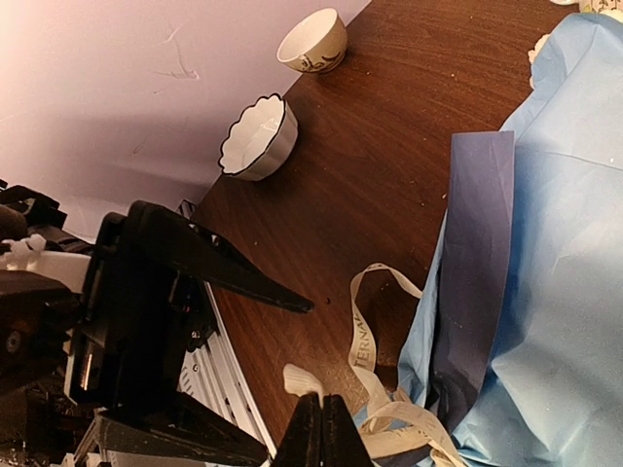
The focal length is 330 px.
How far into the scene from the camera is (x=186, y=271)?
0.418ft

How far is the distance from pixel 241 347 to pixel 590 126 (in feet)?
1.269

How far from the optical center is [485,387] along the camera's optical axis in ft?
0.499

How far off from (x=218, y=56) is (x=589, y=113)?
54.7 centimetres

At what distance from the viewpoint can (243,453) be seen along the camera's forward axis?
4.75 inches

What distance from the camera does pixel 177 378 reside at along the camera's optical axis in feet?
0.545

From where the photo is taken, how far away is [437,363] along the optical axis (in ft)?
0.573

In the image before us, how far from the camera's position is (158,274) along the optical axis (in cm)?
14.8

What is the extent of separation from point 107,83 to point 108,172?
0.548 feet

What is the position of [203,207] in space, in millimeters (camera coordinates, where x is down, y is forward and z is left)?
(-42, 562, 199)

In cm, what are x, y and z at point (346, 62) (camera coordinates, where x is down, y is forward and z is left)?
(-25.5, 45.4, -4.5)

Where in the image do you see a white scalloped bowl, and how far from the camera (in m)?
[258,136], 0.490 m

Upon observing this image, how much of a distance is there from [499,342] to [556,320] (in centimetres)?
3.2

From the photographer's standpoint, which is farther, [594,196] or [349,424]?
[594,196]

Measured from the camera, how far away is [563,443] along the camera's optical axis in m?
0.114

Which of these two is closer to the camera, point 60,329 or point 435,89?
point 60,329

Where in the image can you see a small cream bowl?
(311, 41)

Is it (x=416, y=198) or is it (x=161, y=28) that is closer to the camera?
(x=416, y=198)

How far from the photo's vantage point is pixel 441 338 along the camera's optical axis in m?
0.176
